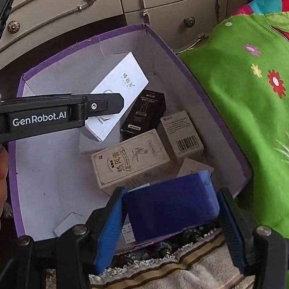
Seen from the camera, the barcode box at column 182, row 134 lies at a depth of 27.9 cm.
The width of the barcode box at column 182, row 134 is 4.0 cm.
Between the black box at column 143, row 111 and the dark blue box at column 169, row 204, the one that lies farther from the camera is the black box.
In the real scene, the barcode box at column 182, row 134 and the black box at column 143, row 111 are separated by 7.2 cm, point to point.
